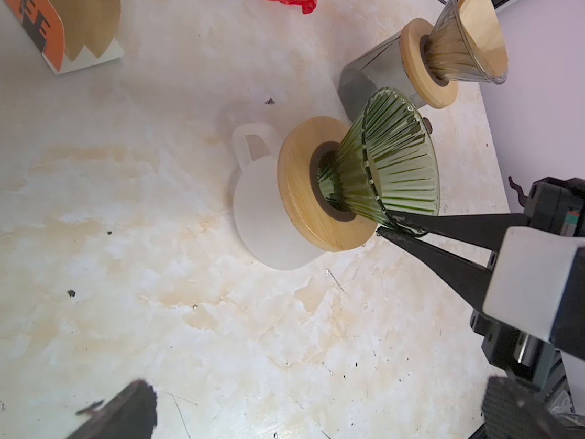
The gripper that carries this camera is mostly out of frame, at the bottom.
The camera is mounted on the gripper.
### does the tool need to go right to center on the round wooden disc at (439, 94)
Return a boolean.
True

